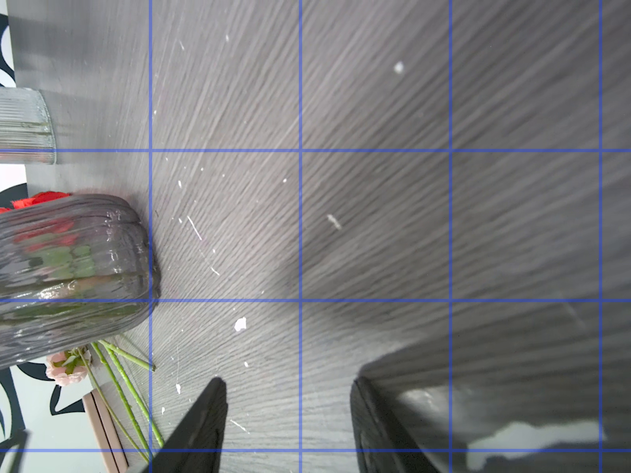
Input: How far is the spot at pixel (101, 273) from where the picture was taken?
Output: 161 mm.
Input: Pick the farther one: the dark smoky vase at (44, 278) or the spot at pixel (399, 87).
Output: The dark smoky vase at (44, 278).
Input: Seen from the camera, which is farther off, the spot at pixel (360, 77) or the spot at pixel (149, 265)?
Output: The spot at pixel (149, 265).
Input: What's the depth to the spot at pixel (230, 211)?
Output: 119 mm.
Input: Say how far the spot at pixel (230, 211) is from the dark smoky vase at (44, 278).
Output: 126 mm.
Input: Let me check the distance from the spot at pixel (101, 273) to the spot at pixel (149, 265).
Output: 28 mm.
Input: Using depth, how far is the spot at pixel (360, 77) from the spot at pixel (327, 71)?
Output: 11 mm.
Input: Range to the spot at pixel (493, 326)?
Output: 66 mm.
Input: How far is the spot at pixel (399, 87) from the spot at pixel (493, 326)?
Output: 59 mm.
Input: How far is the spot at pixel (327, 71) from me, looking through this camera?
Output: 77 mm.
